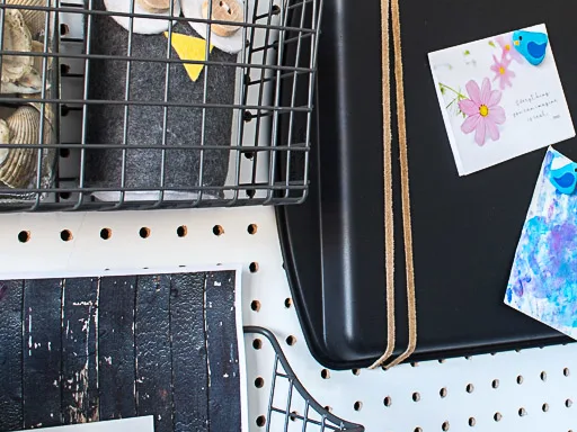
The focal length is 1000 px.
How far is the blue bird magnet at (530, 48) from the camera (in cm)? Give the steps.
Edge pixels: (512, 42), (548, 42)
True size ≈ 3.3 cm
Apparent size = 548 - 512 = 36 px
Depth = focal length × true size / apparent size = 1000 × 3.3 / 36 = 91.7 cm
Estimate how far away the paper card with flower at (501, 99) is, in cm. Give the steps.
Edge pixels: (483, 38), (517, 158)
True size ≈ 11.2 cm
Apparent size = √((517 - 483)² + (158 - 38)²) = 125 px
Depth = focal length × true size / apparent size = 1000 × 11.2 / 125 = 89.6 cm
